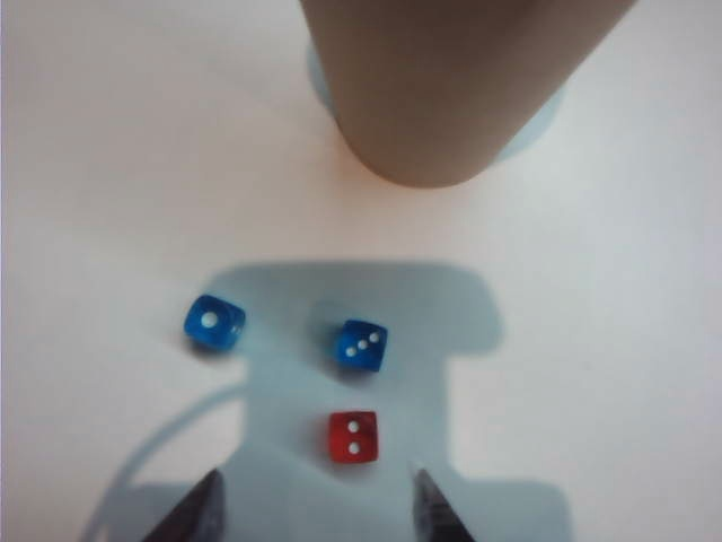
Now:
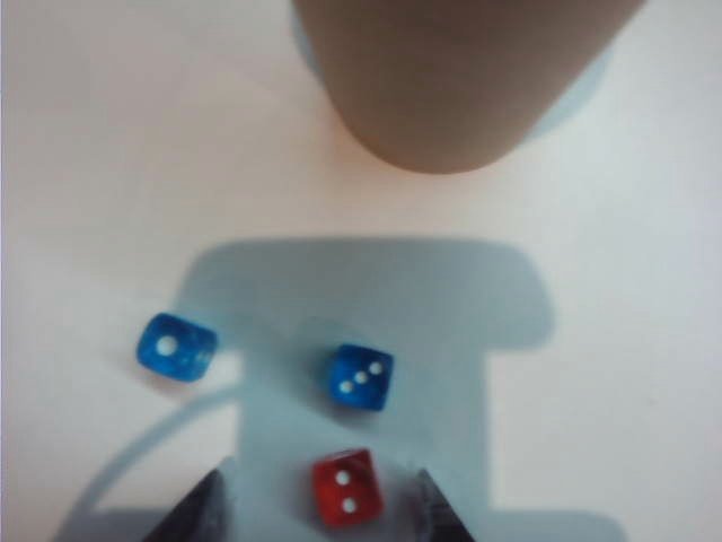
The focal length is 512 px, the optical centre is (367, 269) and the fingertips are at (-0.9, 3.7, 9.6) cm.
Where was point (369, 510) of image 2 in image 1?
[369, 455]
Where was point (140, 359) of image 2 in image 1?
[186, 330]
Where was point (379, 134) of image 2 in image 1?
[377, 156]
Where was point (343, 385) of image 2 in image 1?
[348, 350]
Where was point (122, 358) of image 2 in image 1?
[168, 332]
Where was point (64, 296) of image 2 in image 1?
[119, 282]
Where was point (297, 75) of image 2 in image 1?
[310, 105]
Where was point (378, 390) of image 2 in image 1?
[375, 356]
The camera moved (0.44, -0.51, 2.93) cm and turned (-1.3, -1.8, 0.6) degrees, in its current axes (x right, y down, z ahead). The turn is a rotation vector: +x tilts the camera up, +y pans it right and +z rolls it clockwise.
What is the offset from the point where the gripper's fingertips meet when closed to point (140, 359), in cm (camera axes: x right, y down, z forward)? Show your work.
Match in image 1: (186, 330)
Lens distortion: small
Without the rotation = (186, 330) rotated by (1.3, 1.8, -0.6) degrees = (205, 319)
Shift in x = 205 − 140 = 65 px
Pixels from centre = 205 − 367 = -162 px
Depth = (focal length × move right − pixels from centre × move ahead) / shift = (512 × 0.44 − (-162) × 2.93) / 65 = (225.28 − (-474.66)) / 65 = 699.94 / 65 = 10.8 cm
Right of the camera = (x − centre x) × depth / focal length = (140 − 367) × 10.8 / 512 = -4.8 cm
Down from the camera = (y − centre y) × depth / focal length = (359 − 269) × 10.8 / 512 = 1.9 cm
From the fingertips = (right, down, depth) − fingertips = (-4.8, 1.9, 10.8) − (-0.9, 3.7, 9.6) = (-3.9, -1.8, 1.2) cm
Between the fingers? no
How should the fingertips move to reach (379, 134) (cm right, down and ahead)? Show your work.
Match in image 1: (377, 156)
Lens distortion: small
Without the rotation = (377, 156) rotated by (1.3, 1.8, -0.6) degrees = (392, 143)
Shift in x = 392 − 379 = 13 px
Pixels from centre = 392 − 367 = 25 px
Depth = (focal length × move right − pixels from centre × move ahead) / shift = (512 × 0.44 − 25 × 2.93) / 13 = (225.28 − 73.25) / 13 = 152.03 / 13 = 11.7 cm
Right of the camera = (x − centre x) × depth / focal length = (379 − 367) × 11.7 / 512 = 0.3 cm
Down from the camera = (y − centre y) × depth / focal length = (134 − 269) × 11.7 / 512 = -3.1 cm
From the fingertips = (right, down, depth) − fingertips = (0.3, -3.1, 11.7) − (-0.9, 3.7, 9.6) = (1.2, -6.8, 2.1) cm
Between the fingers? no
